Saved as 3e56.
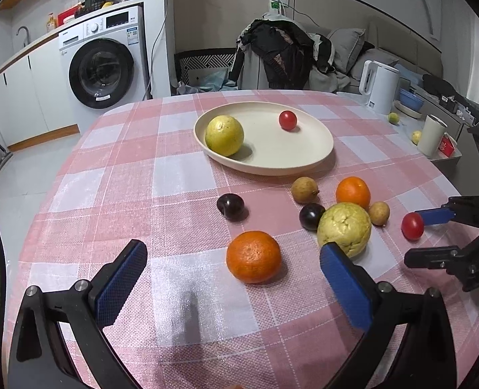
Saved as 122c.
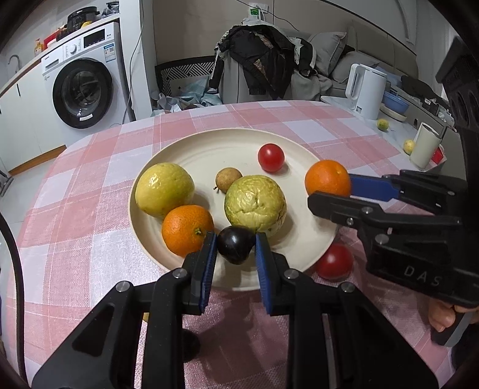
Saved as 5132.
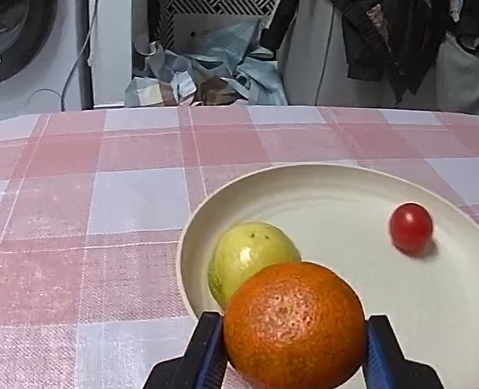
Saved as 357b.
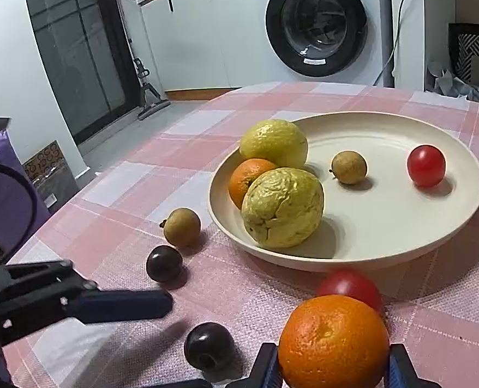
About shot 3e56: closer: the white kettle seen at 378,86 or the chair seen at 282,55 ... white kettle
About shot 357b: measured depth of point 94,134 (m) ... 2.616
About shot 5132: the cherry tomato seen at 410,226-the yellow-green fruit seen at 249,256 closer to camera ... yellow-green fruit
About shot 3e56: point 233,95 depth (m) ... 0.530
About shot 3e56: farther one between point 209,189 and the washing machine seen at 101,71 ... washing machine seen at 101,71
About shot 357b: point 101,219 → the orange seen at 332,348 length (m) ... 0.292
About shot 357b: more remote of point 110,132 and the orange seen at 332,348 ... point 110,132
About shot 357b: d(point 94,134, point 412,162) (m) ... 2.807
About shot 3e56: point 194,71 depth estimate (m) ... 1.873
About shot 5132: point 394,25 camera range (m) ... 1.188
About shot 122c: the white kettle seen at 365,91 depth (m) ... 0.679
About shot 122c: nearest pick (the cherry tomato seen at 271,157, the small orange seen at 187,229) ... small orange
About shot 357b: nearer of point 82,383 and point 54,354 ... point 82,383
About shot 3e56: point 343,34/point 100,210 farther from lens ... point 343,34
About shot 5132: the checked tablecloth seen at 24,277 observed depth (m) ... 0.285
